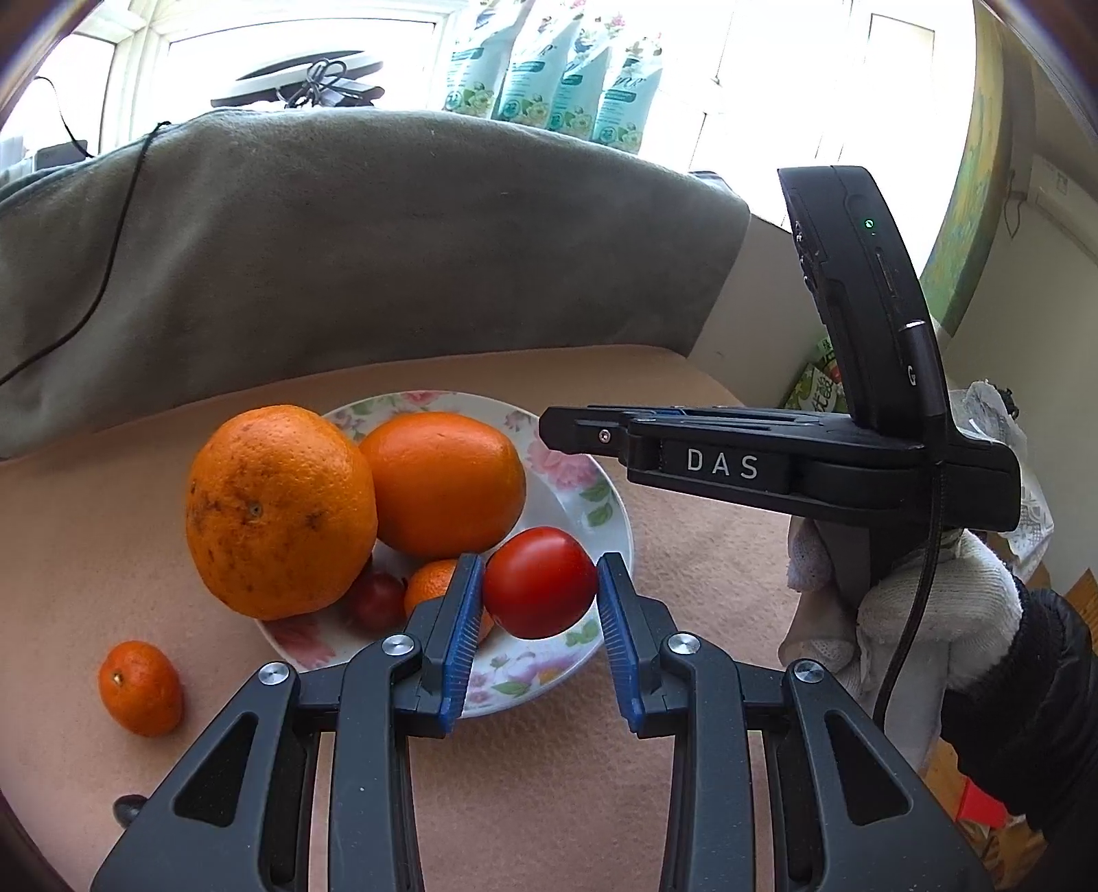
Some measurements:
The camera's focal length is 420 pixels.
Euclidean the rough large orange at (280,490)–the red tomato at (539,580):
7.7 centimeters
closer to camera (the red tomato at (539,580) vs the flowered white plate at (569,493)):
the red tomato
distance camera to the rough large orange at (280,490):
10.4 centimeters
gripper opening for the red tomato at (539,580):
3.1 centimeters
